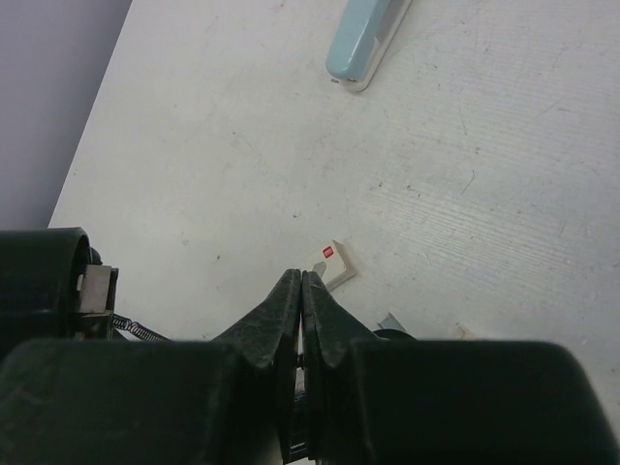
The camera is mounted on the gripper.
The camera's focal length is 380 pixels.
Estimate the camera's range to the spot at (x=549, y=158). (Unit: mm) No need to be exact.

259

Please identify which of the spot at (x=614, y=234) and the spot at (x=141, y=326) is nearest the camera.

spot at (x=614, y=234)

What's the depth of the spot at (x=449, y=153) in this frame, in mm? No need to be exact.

293

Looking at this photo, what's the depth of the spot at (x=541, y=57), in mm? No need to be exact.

271

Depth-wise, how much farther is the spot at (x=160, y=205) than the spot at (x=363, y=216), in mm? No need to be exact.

131

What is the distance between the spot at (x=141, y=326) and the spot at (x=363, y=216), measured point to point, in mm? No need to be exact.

283

